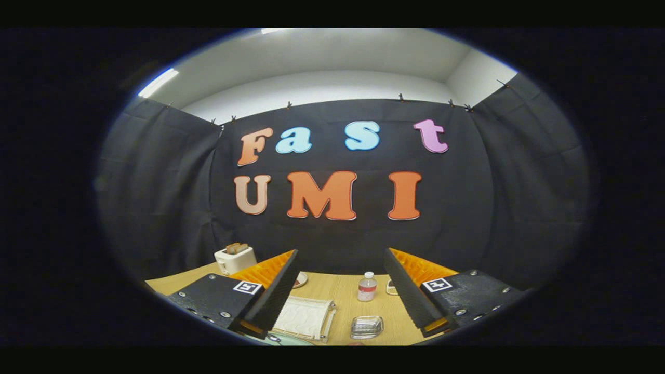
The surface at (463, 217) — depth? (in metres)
0.660m
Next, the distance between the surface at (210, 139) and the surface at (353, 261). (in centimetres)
126.2cm
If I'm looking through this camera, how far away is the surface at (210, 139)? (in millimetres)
890mm
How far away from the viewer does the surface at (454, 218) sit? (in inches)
26.3in
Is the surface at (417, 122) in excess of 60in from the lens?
no
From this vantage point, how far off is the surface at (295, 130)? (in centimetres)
84.2cm
